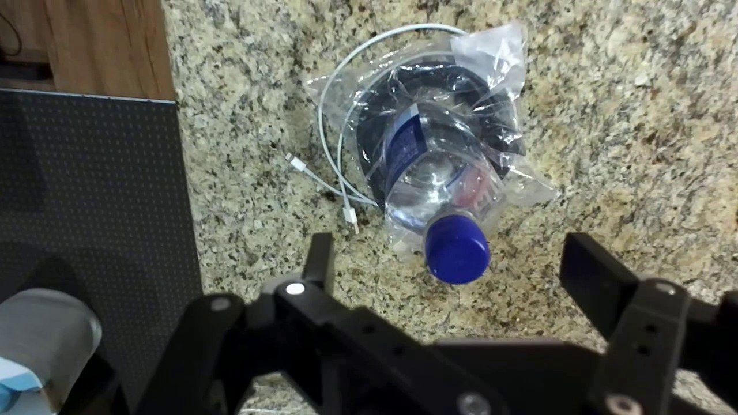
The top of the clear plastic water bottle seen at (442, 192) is 17.9 cm above the work surface.
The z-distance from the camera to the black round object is 31.2 cm.
